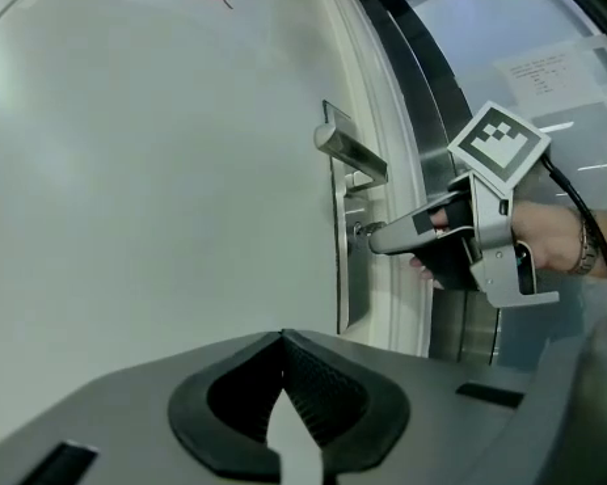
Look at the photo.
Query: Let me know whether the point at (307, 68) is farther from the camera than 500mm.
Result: no
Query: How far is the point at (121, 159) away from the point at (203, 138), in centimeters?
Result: About 6.9cm.
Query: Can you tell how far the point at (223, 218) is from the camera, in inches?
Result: About 6.0in from the camera.
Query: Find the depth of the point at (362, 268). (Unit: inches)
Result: 10.7in from the camera.
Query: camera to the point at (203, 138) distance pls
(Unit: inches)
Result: It's 5.6in away.
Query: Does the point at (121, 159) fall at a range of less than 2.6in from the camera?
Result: no
